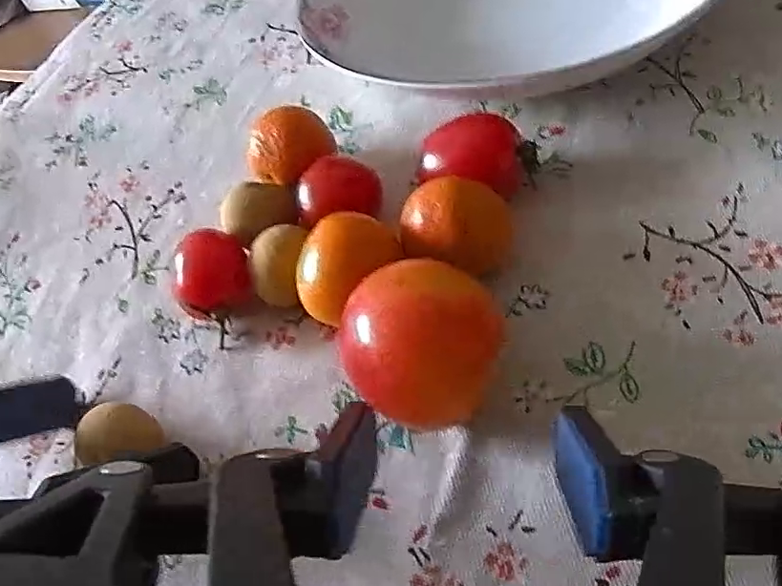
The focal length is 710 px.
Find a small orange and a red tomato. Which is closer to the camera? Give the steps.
Small orange: at (454, 219), depth ≈ 19.9 cm
Red tomato: at (338, 181), depth ≈ 22.8 cm
Depths: 19.9 < 22.8
Closer to the camera: small orange
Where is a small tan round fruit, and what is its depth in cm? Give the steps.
Position in the image: (274, 250)
Opposite edges: (270, 305), (281, 225)
Apparent size = √((281 - 270)² + (305 - 225)²) = 81 px
Actual size ≈ 2.6 cm
Distance = focal length × actual size / apparent size = 710 × 2.6 / 81 = 22.8 cm
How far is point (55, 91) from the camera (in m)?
0.35
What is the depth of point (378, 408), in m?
0.17
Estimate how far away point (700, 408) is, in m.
0.18
